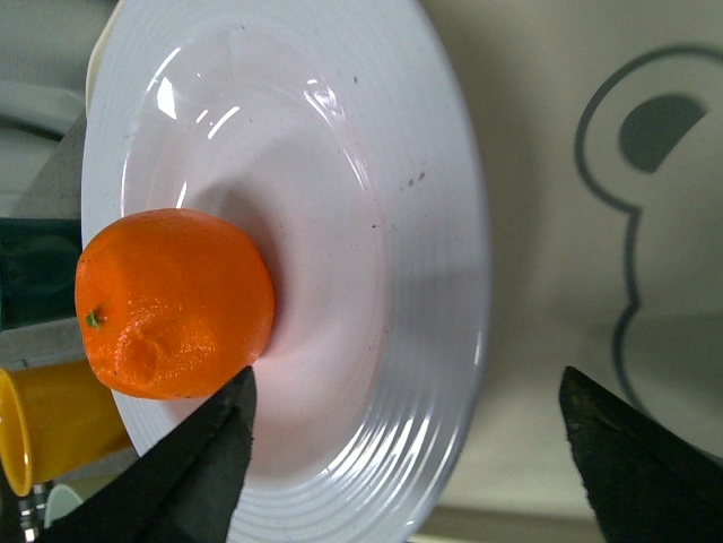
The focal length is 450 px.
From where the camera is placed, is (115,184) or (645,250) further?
(115,184)

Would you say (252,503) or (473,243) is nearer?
(473,243)

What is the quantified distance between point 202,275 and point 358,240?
53 millimetres

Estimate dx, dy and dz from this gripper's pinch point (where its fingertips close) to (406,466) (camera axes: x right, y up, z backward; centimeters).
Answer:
(0.3, -2.5, -1.2)

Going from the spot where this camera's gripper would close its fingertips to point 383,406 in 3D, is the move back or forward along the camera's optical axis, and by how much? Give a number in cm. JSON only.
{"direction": "forward", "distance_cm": 2.1}

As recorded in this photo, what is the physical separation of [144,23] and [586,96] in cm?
16.4

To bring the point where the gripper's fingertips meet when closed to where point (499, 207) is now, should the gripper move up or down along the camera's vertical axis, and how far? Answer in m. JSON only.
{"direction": "up", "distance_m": 0.039}

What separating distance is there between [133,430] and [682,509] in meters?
0.226

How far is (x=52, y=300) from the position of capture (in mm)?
271

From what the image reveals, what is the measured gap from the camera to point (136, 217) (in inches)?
6.21

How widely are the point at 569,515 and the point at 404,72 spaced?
0.110 m

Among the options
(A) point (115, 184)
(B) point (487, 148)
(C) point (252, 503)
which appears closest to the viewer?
(B) point (487, 148)

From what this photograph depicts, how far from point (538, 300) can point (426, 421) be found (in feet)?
0.129

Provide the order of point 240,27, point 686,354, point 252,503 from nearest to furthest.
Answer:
point 686,354, point 240,27, point 252,503

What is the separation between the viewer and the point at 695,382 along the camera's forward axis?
0.087 m

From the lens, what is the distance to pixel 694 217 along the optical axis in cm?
8.5

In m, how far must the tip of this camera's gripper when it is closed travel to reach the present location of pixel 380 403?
0.025

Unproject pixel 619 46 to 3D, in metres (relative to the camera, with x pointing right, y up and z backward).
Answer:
(0.052, 0.047, -0.090)

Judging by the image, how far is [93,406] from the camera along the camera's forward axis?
0.897ft

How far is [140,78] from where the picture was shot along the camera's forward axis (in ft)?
0.609

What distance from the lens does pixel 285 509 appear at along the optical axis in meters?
0.154

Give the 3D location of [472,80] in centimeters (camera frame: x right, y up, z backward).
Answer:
(2.7, 4.8, -11.1)

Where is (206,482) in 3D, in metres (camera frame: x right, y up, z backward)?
(-0.026, -0.034, -0.073)

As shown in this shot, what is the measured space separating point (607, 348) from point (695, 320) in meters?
0.017

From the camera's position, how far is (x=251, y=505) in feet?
0.555

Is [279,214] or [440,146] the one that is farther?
[279,214]

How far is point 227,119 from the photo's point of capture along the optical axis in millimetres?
178
